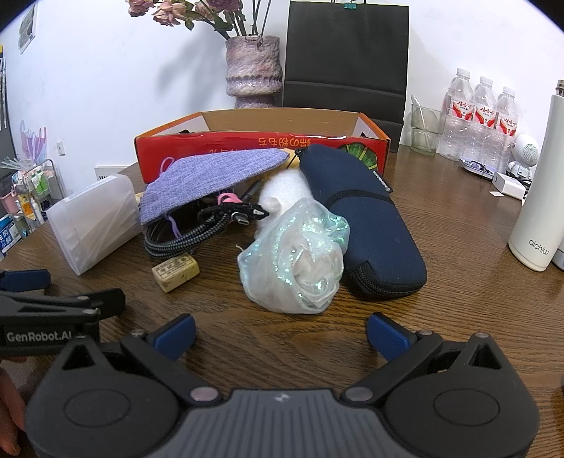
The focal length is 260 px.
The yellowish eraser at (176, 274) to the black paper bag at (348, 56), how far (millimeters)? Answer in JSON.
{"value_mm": 500}

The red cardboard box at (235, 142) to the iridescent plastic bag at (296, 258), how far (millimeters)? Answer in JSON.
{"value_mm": 204}

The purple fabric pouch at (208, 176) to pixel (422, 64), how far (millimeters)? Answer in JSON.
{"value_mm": 564}

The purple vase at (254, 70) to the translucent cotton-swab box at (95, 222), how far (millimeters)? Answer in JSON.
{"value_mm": 465}

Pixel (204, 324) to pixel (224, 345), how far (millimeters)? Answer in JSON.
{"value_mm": 21}

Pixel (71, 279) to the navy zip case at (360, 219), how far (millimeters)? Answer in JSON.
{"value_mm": 247}

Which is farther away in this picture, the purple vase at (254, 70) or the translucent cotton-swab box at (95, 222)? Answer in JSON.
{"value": "purple vase"}

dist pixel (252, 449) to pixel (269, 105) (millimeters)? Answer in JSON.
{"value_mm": 620}

